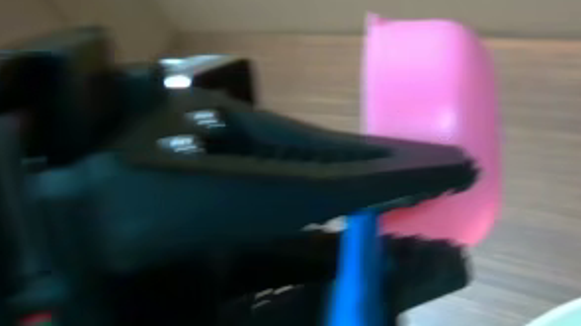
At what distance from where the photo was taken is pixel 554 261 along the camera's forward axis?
1.374ft

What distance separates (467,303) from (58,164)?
0.357 meters

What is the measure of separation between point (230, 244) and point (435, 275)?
0.054m

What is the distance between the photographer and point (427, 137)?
0.514 feet

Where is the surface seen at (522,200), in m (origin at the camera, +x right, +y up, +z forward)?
(0.168, -0.027, 0.461)

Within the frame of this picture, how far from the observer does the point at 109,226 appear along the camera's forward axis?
0.122 meters

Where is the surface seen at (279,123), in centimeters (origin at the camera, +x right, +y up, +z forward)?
(-0.3, 1.0, 16.1)

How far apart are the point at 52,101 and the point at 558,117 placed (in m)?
0.435

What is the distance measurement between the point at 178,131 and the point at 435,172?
0.059 meters

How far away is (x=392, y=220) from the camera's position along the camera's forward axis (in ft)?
0.504

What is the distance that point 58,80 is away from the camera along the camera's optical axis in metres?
0.145

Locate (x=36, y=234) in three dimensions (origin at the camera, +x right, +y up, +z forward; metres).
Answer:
(-0.051, -0.014, 0.128)

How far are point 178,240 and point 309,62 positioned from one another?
2.003ft

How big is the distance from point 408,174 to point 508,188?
366mm

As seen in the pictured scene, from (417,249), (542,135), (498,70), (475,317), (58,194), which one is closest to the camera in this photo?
(58,194)

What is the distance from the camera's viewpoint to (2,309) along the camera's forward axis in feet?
0.427

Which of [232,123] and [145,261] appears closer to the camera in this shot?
[145,261]

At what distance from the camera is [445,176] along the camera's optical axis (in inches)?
5.49

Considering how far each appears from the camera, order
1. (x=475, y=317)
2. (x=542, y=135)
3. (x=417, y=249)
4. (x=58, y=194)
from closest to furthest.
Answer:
(x=58, y=194) < (x=417, y=249) < (x=475, y=317) < (x=542, y=135)

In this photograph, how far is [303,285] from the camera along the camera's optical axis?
15.8cm

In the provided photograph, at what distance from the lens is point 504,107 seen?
0.526 m

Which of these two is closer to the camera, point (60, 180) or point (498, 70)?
point (60, 180)
